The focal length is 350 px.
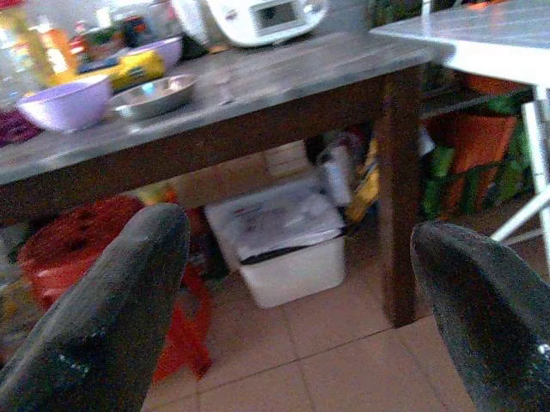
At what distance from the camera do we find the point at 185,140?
53.9 cm

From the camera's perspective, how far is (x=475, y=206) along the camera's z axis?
1.162 metres

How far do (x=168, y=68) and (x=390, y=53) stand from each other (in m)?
0.609

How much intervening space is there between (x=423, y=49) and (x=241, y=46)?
1.785 feet

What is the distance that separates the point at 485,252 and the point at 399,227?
716 millimetres

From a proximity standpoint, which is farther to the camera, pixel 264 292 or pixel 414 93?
pixel 264 292

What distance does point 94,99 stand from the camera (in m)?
0.563

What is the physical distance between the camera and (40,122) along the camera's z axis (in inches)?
21.90

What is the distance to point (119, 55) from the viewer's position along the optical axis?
0.918m

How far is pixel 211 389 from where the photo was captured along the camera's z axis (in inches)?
36.88

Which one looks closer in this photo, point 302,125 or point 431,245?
point 431,245

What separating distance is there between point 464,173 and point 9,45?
1338mm

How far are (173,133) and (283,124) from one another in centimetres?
17.2

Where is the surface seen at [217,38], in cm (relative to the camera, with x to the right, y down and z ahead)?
(-17.7, -50.4, 103.7)

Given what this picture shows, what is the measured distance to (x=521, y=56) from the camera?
446 mm

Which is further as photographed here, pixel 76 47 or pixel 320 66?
pixel 76 47

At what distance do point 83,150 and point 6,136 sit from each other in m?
0.236

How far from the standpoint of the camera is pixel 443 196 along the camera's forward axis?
3.674ft

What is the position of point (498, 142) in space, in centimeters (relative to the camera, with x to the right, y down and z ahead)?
(66.8, -18.9, 103.3)

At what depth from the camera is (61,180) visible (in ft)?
1.717

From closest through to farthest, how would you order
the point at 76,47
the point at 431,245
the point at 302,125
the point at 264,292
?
the point at 431,245 < the point at 302,125 < the point at 76,47 < the point at 264,292

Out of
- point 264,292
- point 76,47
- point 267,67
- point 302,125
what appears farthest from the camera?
point 264,292

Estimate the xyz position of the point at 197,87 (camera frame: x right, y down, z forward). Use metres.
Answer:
(-0.152, -0.226, 0.659)
